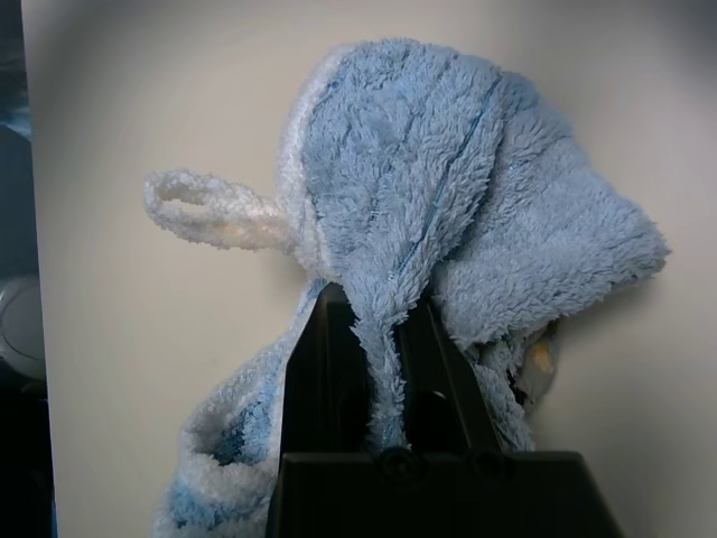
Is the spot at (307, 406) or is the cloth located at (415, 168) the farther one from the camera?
The cloth located at (415, 168)

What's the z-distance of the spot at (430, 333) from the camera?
101 mm

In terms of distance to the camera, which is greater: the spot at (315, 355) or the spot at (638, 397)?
The spot at (638, 397)

